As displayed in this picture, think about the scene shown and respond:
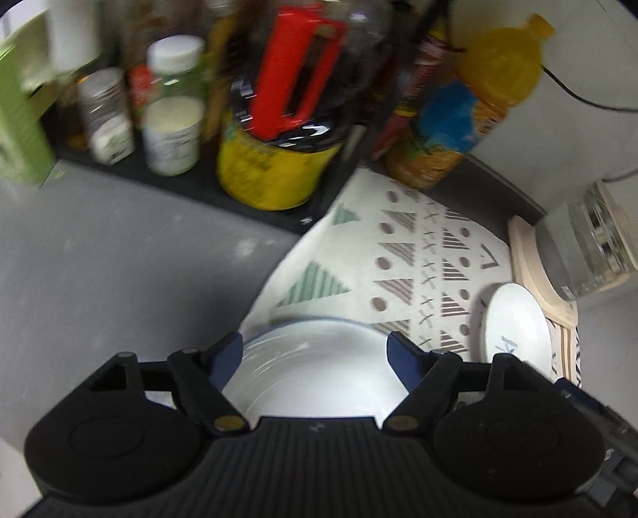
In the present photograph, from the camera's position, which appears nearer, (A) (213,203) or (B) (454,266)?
(A) (213,203)

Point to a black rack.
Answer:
[191,179]

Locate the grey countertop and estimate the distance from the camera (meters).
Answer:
(104, 262), 0.217 meters

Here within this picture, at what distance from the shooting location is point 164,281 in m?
0.232

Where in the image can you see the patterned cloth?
(403,254)

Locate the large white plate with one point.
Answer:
(315,375)

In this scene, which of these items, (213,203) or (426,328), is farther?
(426,328)

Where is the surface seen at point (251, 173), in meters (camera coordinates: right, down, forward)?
(-0.050, -0.072, 0.220)

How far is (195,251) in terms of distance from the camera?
25.1 centimetres

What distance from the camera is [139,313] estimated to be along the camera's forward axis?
0.215 metres

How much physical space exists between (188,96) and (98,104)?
8.5cm

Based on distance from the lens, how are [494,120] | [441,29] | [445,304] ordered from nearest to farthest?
[441,29] → [494,120] → [445,304]

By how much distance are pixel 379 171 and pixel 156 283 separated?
11.31 inches

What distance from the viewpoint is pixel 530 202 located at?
427 millimetres

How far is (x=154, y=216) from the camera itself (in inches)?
9.78

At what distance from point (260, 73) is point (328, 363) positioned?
0.222 meters

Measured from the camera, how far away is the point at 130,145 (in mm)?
244

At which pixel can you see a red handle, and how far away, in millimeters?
(271, 86), 153 millimeters

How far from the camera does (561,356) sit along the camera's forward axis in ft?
1.243

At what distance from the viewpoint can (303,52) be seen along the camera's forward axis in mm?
133

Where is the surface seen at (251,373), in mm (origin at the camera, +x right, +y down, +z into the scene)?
(-48, 80, 207)

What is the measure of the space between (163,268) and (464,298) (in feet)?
1.088
